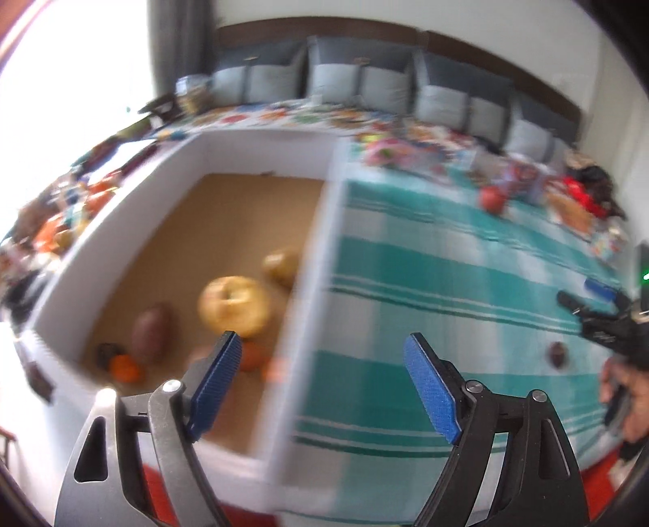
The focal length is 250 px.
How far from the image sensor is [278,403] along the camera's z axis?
12.4 cm

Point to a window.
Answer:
(73,81)

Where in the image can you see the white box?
(308, 259)

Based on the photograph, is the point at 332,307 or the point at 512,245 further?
the point at 512,245

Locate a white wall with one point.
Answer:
[365,16]

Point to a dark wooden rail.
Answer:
(324,28)

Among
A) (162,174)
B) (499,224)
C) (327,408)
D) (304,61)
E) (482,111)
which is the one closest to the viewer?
(327,408)

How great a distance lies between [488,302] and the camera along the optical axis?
0.288 meters

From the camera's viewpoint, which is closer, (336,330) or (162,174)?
(336,330)

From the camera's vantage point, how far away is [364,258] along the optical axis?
329 millimetres

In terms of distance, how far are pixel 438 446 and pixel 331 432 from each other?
0.109 meters

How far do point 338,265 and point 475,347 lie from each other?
0.202 m

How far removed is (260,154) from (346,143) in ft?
0.553

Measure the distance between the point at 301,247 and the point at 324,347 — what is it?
0.140 m

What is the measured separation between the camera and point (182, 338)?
23.7cm

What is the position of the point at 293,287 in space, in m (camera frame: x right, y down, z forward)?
(-0.032, 0.021, 0.283)

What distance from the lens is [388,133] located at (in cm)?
86.1

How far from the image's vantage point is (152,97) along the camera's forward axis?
1012mm

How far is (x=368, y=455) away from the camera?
178mm

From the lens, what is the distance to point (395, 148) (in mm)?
475

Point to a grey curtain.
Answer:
[182,36]

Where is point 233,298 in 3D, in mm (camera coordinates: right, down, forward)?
(-82, 28, 222)
